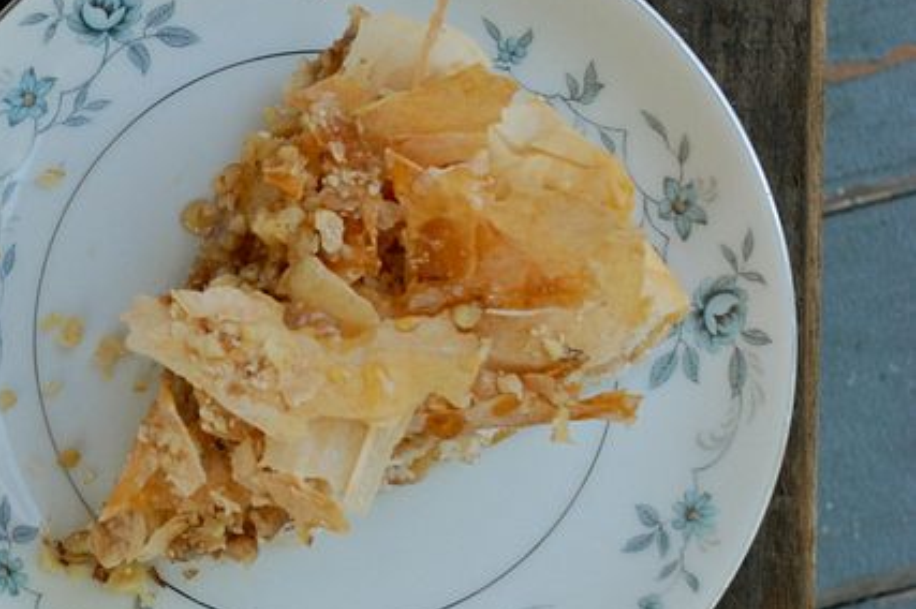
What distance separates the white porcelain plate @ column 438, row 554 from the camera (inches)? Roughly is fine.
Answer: 22 in
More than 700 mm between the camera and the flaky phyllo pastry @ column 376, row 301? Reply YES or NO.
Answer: NO
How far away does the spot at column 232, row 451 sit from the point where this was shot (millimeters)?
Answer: 534 mm
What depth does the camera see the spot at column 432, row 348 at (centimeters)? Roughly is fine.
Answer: 52 cm
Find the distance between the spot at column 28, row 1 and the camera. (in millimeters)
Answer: 549 mm
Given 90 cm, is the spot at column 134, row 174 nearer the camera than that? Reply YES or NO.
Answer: YES
